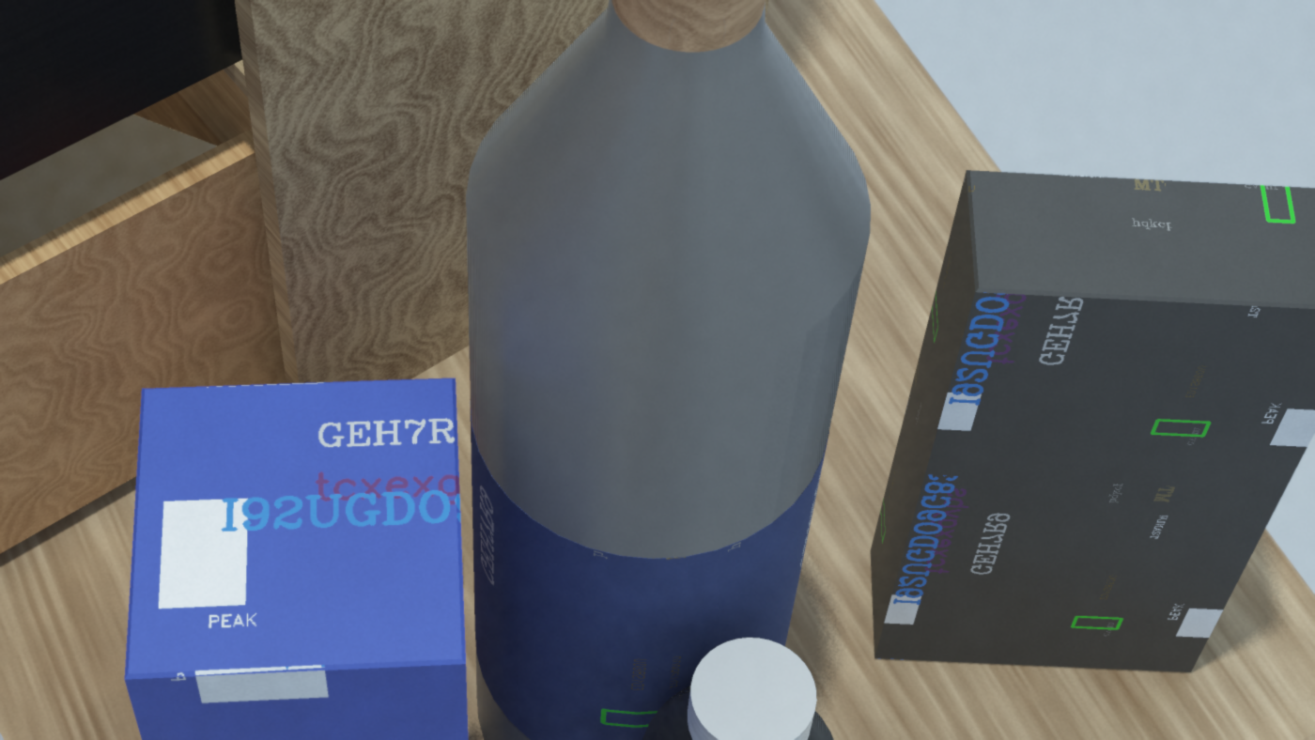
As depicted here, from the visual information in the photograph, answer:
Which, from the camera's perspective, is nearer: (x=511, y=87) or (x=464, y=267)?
(x=511, y=87)

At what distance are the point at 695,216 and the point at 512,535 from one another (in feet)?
0.42

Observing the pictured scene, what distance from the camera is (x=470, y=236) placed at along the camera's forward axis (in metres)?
0.49

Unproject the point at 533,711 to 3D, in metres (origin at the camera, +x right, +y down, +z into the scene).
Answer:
(-0.034, 0.092, 0.619)

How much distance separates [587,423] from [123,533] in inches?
10.43

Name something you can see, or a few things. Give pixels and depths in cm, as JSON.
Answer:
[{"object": "box", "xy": [1096, 420], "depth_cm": 59.2}]

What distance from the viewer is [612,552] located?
536 millimetres

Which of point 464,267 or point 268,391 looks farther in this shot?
point 464,267

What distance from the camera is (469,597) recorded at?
0.70 meters

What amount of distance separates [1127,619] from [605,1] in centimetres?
23.8

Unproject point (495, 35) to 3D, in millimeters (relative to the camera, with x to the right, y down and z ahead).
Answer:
(-46, -95, 649)

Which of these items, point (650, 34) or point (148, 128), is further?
point (148, 128)

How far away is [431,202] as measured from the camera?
2.253 ft

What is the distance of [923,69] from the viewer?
84.3 cm

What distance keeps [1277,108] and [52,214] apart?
4.457 feet

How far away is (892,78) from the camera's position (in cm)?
83.9

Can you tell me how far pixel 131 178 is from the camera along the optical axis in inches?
29.44

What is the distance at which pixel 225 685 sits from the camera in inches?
18.35
